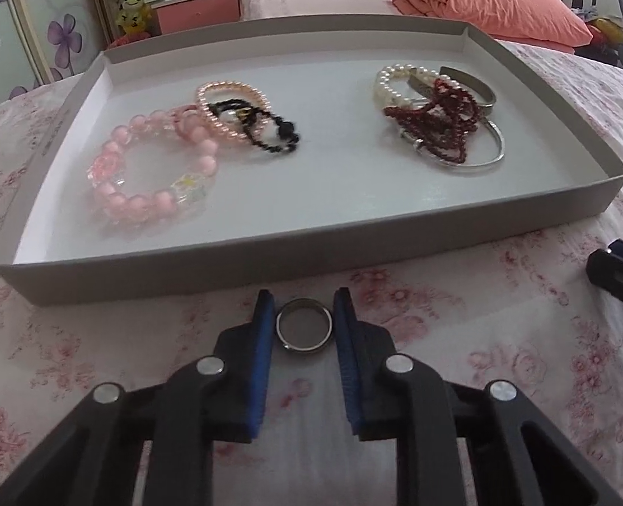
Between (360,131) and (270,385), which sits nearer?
(270,385)

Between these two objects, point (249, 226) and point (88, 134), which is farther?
point (88, 134)

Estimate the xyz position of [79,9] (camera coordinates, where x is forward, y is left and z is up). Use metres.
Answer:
(1.140, 1.219, 1.231)

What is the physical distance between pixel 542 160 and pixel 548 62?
0.746 feet

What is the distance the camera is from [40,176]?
13.7 centimetres

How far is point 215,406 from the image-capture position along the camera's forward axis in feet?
0.228

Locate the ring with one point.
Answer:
(304, 328)

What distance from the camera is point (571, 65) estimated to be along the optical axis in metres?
0.286

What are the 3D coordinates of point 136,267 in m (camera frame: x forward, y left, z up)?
(0.108, 0.060, -0.006)

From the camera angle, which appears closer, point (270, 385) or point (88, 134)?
point (270, 385)

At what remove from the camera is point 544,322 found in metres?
0.123

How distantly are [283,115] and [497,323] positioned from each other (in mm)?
161

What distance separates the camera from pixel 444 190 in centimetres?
16.2

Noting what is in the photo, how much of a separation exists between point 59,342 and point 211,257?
0.086 metres

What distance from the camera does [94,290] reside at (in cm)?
11.7

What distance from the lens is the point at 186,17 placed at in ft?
4.456

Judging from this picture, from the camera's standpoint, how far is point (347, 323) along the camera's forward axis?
98mm

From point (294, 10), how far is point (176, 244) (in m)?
1.285
